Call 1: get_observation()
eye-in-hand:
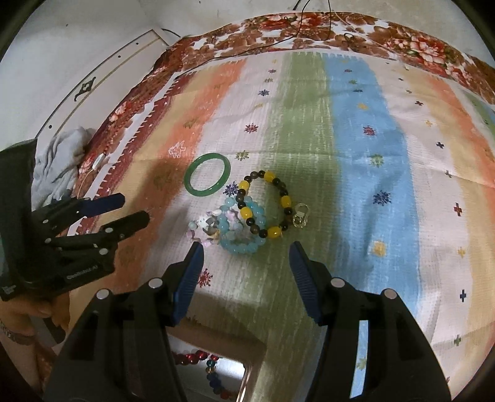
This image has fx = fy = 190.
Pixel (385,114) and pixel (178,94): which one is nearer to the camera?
pixel (385,114)

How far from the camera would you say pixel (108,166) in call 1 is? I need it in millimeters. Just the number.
392

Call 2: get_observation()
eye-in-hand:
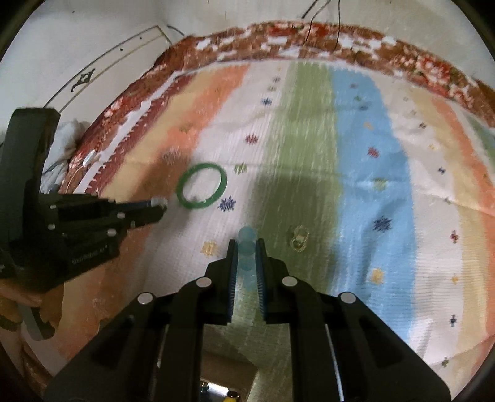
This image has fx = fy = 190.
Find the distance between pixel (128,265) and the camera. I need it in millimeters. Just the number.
204

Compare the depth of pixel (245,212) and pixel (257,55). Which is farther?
pixel (257,55)

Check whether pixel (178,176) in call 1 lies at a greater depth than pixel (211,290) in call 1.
Yes.

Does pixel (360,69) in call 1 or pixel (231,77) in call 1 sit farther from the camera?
pixel (231,77) in call 1

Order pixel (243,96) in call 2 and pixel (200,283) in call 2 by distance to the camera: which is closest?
pixel (200,283) in call 2

